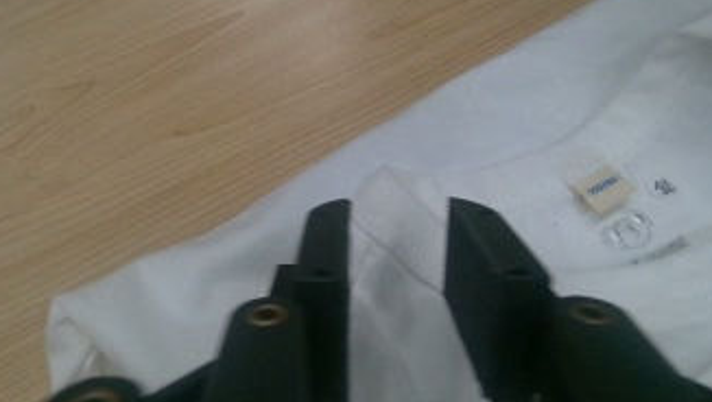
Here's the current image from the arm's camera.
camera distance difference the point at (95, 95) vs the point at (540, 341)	123 millimeters
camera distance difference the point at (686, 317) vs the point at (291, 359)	43 millimeters
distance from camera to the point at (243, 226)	147 millimeters
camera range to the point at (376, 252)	132 millimeters
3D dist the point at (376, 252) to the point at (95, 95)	143 millimeters
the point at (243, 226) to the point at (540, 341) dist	99 millimeters
